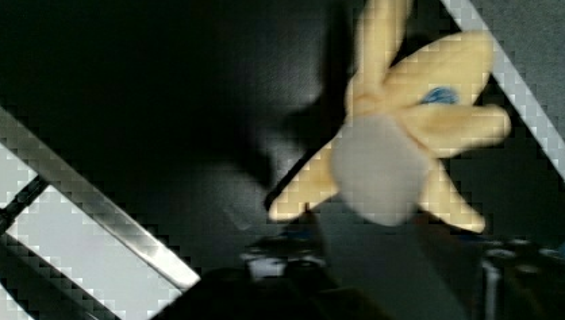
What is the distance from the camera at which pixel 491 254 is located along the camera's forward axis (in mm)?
124

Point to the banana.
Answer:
(402, 145)

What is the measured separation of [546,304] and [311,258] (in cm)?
5.6

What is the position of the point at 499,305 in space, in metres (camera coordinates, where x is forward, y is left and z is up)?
(0.115, -0.060, -0.040)

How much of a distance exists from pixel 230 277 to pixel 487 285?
0.074 m

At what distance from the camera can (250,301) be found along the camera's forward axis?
0.101 meters

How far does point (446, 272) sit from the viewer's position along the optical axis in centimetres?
14.8

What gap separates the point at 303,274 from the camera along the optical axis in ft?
0.351

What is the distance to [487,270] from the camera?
0.391 ft

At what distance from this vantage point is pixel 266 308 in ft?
0.338

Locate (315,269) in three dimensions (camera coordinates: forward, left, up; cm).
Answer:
(11.1, -0.9, -2.9)

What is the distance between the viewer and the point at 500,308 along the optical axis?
0.115 meters

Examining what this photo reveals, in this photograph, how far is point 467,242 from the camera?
0.134 metres
